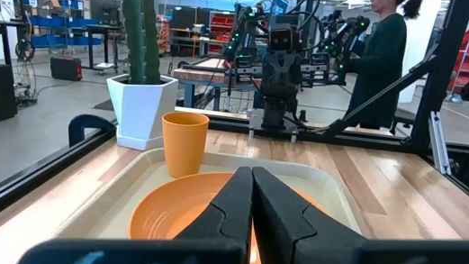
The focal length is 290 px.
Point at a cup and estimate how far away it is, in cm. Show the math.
Pixel: (185, 126)
Endpoints: (164, 145), (204, 145)
Size in pixels = 204 - 164 = 40 px
Real size: about 6.7 cm
Depth = focal length * real size / size in pixels = 290 * 6.7 / 40 = 48.6 cm
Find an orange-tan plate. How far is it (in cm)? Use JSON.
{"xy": [172, 205], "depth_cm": 40.8}
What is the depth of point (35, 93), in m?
4.151
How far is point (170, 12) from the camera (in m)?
5.012
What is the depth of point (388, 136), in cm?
78.2
